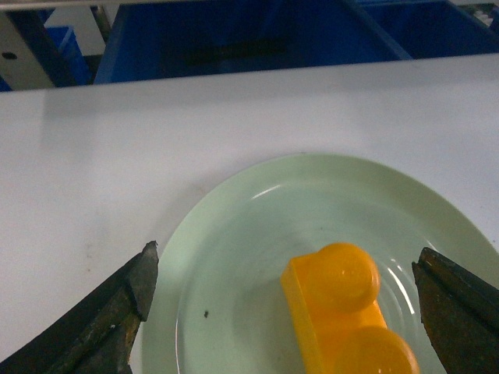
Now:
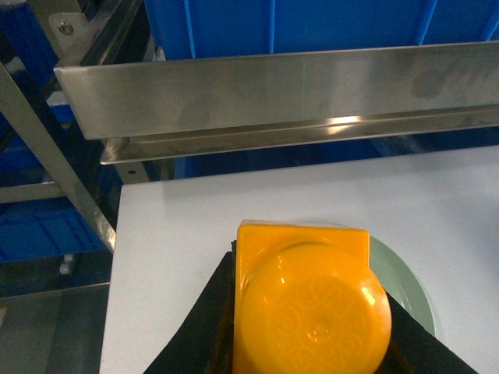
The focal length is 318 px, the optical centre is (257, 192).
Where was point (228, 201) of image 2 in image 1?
[156, 121]
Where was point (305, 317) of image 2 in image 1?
moved
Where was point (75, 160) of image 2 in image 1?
out of view
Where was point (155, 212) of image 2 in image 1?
[23, 137]
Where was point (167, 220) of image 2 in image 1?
[42, 150]
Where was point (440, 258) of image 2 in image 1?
out of view
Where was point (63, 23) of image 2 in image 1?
out of view
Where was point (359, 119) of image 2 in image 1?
out of view
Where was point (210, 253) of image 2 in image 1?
[110, 208]
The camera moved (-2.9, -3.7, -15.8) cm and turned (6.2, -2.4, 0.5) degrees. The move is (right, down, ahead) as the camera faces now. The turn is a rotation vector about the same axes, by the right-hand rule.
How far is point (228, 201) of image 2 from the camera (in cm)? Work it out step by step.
Match in image 1: (156, 121)
Lens distortion: small
Corrected for the turn = (156, 121) rotated by (-6.2, 2.4, -0.5) degrees = (172, 158)
Shift in x = 172 - 228 = -56 px
Pixels from centre = 172 - 257 = -85 px
Depth = (focal length * move right - pixels from centre * move ahead) / shift = (318 * (-2.9) - (-85) * (-15.8)) / (-56) = (-922.2 - 1343) / (-56) = -2265.2 / (-56) = 40.4 cm
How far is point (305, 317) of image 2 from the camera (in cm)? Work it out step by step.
Match in image 1: it moved, so can't triangulate
Estimated depth: about 6.3 cm
